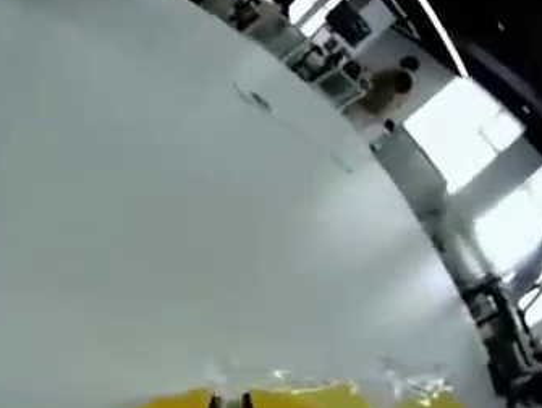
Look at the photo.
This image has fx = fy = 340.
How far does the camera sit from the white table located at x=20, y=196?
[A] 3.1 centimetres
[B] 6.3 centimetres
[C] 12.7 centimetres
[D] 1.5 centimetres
C
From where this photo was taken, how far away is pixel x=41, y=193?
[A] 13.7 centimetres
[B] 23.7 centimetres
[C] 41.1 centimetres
A
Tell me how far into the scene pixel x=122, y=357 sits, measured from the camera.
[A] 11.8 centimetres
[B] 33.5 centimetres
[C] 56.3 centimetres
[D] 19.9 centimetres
A
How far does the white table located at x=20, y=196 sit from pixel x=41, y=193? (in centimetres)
1.2 centimetres
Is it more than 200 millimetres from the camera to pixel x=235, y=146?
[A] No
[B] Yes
B
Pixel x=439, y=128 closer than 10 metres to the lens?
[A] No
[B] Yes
B
